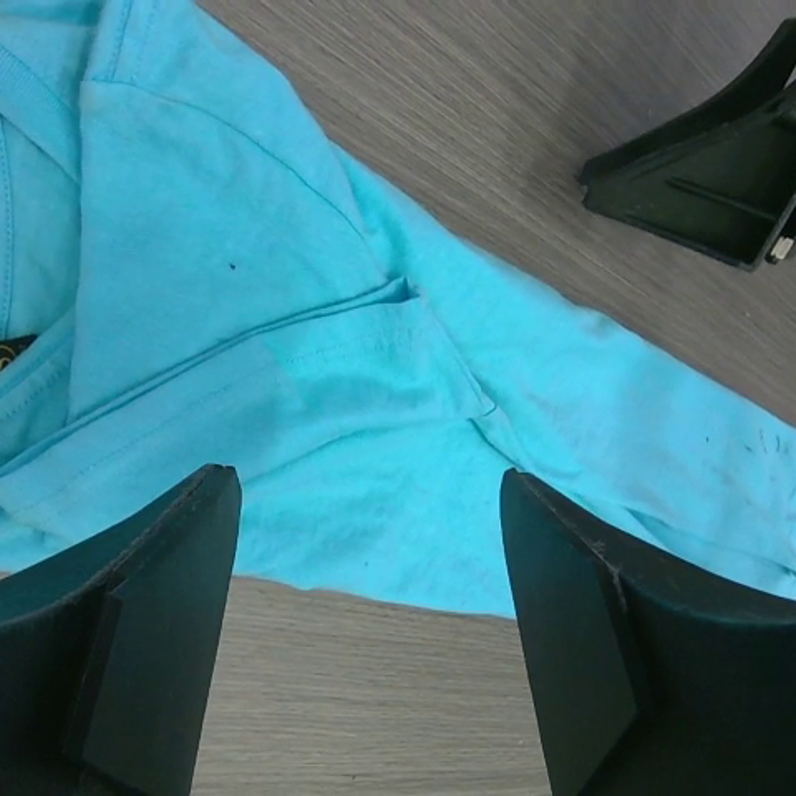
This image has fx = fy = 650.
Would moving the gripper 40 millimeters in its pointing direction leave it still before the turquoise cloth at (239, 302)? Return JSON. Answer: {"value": true}
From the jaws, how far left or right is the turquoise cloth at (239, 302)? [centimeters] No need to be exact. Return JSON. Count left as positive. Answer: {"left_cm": 5}
